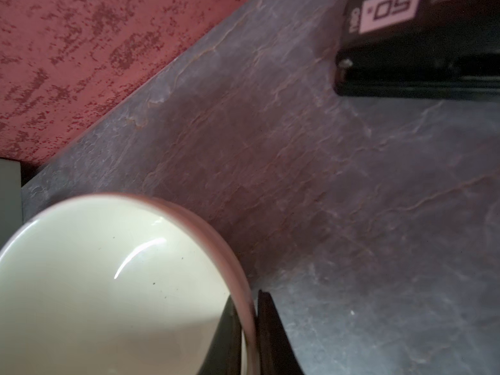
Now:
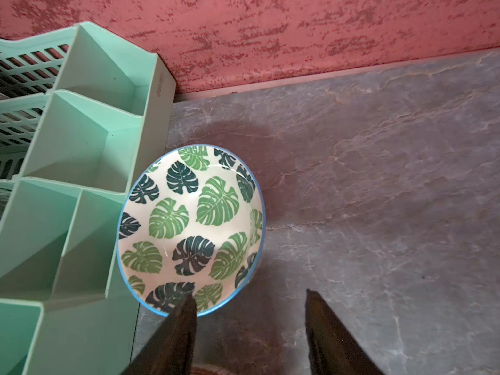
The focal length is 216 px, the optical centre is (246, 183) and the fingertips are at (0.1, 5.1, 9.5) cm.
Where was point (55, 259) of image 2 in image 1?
out of view
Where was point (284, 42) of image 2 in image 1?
[63, 84]
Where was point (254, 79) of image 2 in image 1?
[85, 124]
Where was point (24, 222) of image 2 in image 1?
out of view
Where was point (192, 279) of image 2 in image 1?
out of view
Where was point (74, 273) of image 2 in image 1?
out of view
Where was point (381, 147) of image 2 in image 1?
[181, 169]
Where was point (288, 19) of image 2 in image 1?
[33, 65]
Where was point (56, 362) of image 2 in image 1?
out of view
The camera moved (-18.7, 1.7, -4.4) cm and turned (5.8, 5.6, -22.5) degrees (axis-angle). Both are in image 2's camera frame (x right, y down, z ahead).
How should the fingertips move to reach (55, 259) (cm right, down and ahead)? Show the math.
In image 1: out of view, so can't triangulate
Depth by eye ≈ 19.1 cm
Right of the camera ≈ -17.0 cm
Down from the camera ≈ 6.4 cm
From the fingertips = (right, down, depth) − fingertips = (-17.0, 6.4, 19.1) − (0.1, 5.1, 9.5) = (-17.1, 1.3, 9.6) cm
Between the fingers? no
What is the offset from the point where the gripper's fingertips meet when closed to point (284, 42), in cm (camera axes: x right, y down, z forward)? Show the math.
In image 1: (63, 84)
Lens distortion: small
With the camera's turn undone = (63, 84) rotated by (-5.8, -5.6, 22.5) degrees = (87, 36)
Parallax in x = 87 − 284 = -197 px
Pixels from centre = 87 − 246 = -159 px
Depth = (focal length × move right − pixels from centre × move ahead) ÷ parallax = (216 × (-18.7) − (-159) × (-4.4)) ÷ (-197) = (-4039.2 − 699.6) ÷ (-197) = -4738.8 ÷ (-197) = 24.1 cm
Right of the camera ≈ 4.2 cm
Down from the camera ≈ -14.7 cm
From the fingertips = (right, down, depth) − fingertips = (4.2, -14.7, 24.1) − (0.1, 5.1, 9.5) = (4.1, -19.8, 14.6) cm
Between the fingers? no
